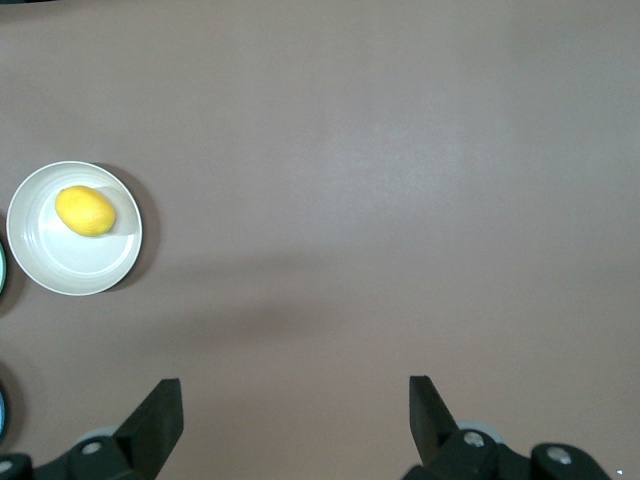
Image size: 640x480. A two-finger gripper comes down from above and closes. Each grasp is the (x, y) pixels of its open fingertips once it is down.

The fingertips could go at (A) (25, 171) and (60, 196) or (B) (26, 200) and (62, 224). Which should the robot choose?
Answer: A

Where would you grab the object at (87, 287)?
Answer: [[3, 215], [54, 223]]

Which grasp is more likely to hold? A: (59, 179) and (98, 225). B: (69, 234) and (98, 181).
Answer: B

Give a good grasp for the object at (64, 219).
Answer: [[64, 226], [112, 191]]

